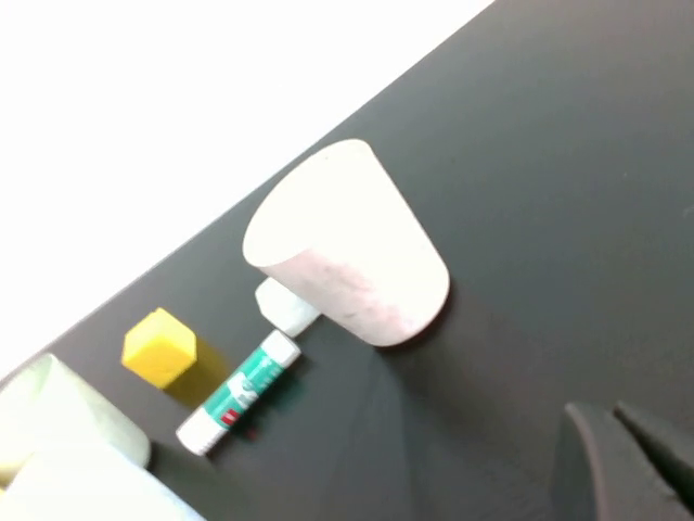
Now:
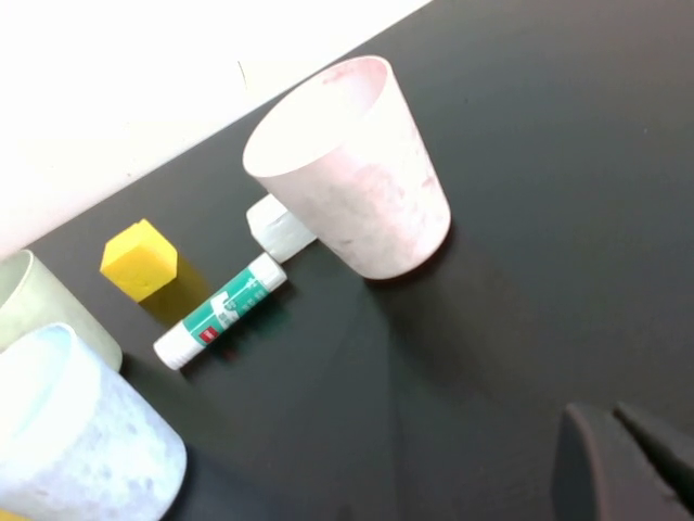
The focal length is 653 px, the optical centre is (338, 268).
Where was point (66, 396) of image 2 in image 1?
[97, 497]
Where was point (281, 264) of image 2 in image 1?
[294, 338]
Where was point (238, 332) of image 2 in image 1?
[257, 410]
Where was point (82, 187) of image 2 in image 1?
[100, 279]
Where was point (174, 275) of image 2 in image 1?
[193, 359]
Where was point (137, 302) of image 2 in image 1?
[160, 388]
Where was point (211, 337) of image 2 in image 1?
[233, 418]
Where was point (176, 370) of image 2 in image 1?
[201, 455]
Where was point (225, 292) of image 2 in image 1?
[240, 373]
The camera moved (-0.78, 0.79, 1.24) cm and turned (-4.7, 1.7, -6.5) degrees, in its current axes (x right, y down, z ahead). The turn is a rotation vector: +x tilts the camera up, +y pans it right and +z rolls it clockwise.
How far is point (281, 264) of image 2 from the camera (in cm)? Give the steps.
Match in image 1: (294, 338)
Lens distortion: small
With the camera's turn undone = (294, 338) rotated by (4.7, -1.7, 6.5) degrees = (270, 278)
Shift in y = 278 - 264 = 14 px
Pixels from centre = 278 - 268 = 10 px
Depth = (focal length * move down - pixels from centre * move ahead) / shift = (653 * 0.79 - 10 * 1.24) / 14 = (515.87 - 12.4) / 14 = 503.47 / 14 = 36.0 cm
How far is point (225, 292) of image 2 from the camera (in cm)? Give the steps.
Match in image 1: (240, 373)
Lens distortion: small
With the camera's turn undone = (240, 373) rotated by (4.7, -1.7, 6.5) degrees = (213, 306)
Shift in y = 306 - 292 = 14 px
Pixels from centre = 306 - 268 = 38 px
Depth = (focal length * move down - pixels from centre * move ahead) / shift = (653 * 0.79 - 38 * 1.24) / 14 = (515.87 - 47.12) / 14 = 468.75 / 14 = 33.5 cm
